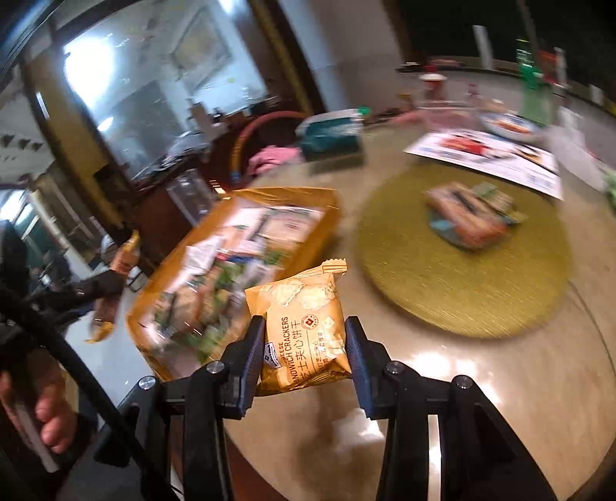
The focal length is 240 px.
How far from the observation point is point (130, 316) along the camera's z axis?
0.28 metres

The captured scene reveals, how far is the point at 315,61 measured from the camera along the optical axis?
4.502ft

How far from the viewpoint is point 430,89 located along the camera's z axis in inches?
20.29

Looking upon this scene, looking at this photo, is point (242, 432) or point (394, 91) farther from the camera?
point (394, 91)

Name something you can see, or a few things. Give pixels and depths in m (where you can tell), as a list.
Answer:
- table (481,385)
- cheese cracker pack (304,326): 0.121 m

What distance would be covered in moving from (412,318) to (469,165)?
29.0 cm

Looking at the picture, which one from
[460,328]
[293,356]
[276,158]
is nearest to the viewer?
[293,356]

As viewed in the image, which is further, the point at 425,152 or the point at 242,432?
the point at 425,152

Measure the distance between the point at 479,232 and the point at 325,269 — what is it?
183 millimetres

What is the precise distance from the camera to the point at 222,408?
62mm

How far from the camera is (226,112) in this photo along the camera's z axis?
47.29 inches

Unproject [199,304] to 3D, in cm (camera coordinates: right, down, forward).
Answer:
(-12.0, 4.9, 24.7)

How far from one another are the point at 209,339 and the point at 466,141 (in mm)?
565

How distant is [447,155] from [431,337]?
0.33 metres

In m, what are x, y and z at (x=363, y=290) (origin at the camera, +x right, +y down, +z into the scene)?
(0.067, 0.033, 0.268)

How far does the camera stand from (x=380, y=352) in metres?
0.09

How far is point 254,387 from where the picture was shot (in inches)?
3.26

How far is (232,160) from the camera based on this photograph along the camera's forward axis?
3.996 feet
